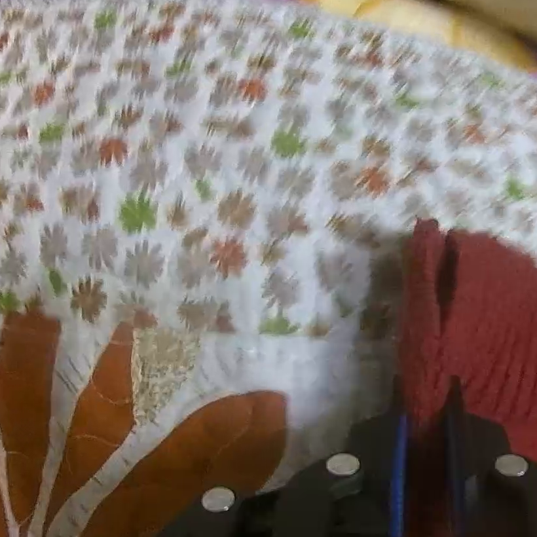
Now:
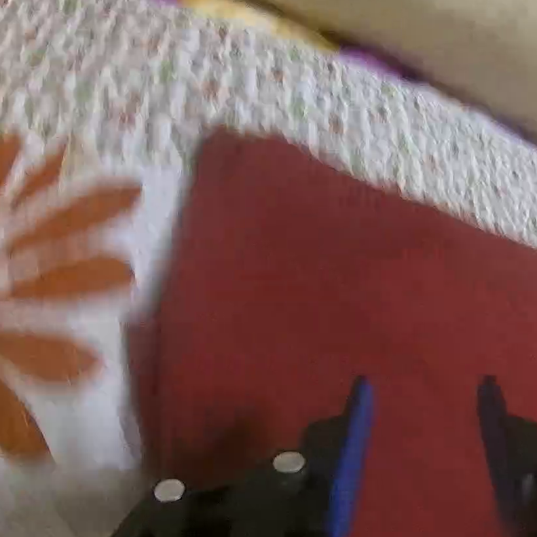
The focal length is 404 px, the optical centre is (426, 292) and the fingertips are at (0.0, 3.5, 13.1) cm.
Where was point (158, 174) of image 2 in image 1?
[310, 352]
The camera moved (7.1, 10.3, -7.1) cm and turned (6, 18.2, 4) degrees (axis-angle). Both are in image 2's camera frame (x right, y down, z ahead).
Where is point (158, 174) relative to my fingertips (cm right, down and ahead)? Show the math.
Match in image 1: (310, 352)
Lens distortion: too large to triangulate
Depth by eye ≈ 17.5 cm
Right of the camera ≈ -14.4 cm
Down from the camera ≈ -6.3 cm
From the fingertips = (right, down, depth) - fingertips = (-14.4, -6.3, 17.5) - (0.0, 3.5, 13.1) = (-14.4, -9.8, 4.4) cm
If I closed now, would that point be between the fingertips? no
